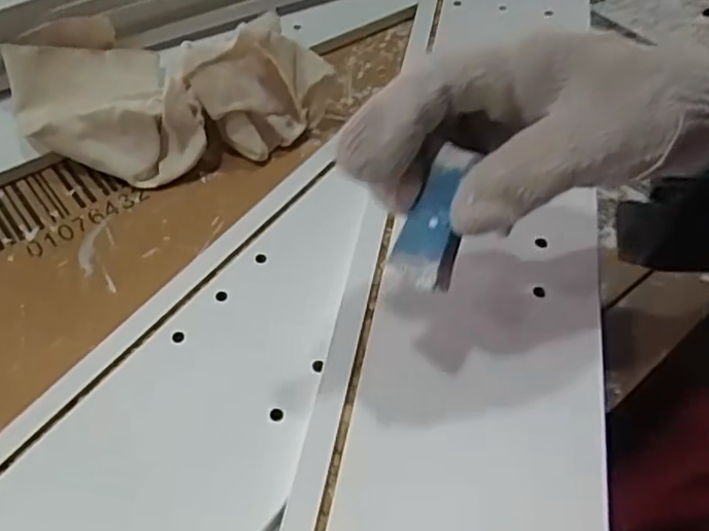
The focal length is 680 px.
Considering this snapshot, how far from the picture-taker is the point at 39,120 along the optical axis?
1.433 feet

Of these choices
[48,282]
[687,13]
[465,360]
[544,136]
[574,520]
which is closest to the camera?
[544,136]

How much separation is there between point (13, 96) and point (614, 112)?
0.378 meters

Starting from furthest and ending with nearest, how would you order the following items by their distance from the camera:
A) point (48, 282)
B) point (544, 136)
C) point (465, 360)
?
point (48, 282) > point (465, 360) > point (544, 136)

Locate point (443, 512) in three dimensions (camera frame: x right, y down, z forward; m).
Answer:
(0.033, 0.098, 0.295)

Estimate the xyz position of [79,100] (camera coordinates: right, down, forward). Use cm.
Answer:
(-19.2, -11.6, 44.8)

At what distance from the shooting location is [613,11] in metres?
0.568

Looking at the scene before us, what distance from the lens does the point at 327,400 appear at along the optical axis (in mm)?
318

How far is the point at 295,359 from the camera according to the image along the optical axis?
1.108 feet

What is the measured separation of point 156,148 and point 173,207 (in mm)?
40

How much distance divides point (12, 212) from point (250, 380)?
20.3 cm

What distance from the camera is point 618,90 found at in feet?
0.874

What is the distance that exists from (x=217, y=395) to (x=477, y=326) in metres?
0.128

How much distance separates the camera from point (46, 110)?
17.34 inches

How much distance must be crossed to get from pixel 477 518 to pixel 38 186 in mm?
320

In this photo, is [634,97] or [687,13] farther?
[687,13]

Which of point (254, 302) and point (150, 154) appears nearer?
point (254, 302)

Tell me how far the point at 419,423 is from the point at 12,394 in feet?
0.669

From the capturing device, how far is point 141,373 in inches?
12.74

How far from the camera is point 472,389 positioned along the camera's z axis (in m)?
0.323

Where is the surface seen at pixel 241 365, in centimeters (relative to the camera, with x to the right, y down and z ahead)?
(-5.6, 4.8, 33.3)

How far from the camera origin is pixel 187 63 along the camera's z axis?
1.324 ft

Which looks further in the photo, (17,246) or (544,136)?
(17,246)
